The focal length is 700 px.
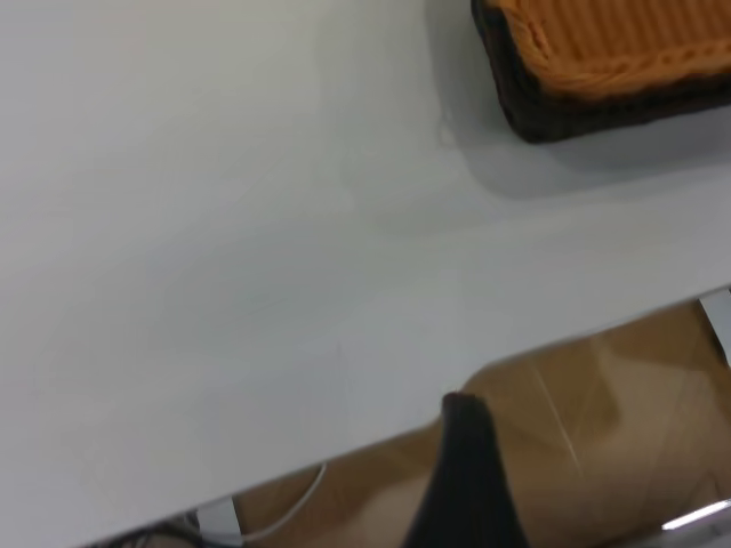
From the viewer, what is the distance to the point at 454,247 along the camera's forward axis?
49.8 cm

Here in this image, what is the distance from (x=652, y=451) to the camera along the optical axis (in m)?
1.241

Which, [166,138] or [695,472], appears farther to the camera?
[695,472]

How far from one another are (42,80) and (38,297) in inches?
6.84

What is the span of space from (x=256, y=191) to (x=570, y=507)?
0.931 m

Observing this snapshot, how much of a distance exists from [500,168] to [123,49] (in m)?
0.303

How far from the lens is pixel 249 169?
0.514 m

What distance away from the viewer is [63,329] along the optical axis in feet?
1.551

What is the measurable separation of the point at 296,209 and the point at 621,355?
968mm

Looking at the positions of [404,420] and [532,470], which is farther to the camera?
[532,470]

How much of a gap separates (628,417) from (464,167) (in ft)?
2.966

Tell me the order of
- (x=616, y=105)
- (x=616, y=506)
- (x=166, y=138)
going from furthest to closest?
1. (x=616, y=506)
2. (x=166, y=138)
3. (x=616, y=105)

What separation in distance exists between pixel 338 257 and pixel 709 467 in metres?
1.006

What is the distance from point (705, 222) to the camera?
20.01 inches

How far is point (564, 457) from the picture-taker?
1.237m

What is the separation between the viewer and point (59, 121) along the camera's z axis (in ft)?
1.718

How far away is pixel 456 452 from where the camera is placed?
0.102m

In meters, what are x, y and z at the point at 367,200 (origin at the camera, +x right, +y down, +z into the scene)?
(-0.004, -0.060, 0.508)

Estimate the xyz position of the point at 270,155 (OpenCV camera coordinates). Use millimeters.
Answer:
(-76, -94, 519)

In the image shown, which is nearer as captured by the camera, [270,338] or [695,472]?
[270,338]

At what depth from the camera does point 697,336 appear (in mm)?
1311

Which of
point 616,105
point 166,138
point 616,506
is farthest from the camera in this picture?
point 616,506

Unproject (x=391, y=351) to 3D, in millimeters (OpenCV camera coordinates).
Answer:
(12, 47, 472)
